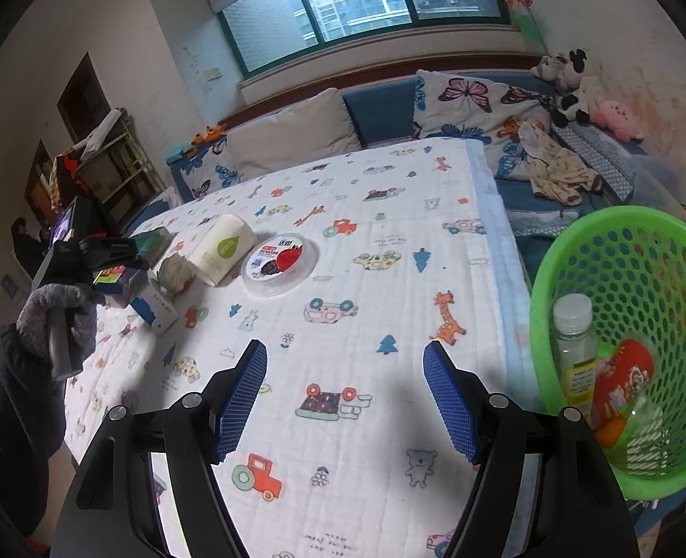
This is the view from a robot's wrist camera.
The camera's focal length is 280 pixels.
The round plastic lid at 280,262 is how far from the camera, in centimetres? 30.5 cm
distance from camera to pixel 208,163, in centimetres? 126.7 cm
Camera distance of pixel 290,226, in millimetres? 389 mm
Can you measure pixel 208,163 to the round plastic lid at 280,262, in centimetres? 130.5 cm
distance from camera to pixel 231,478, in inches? 6.4 in
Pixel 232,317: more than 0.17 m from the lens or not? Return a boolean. True
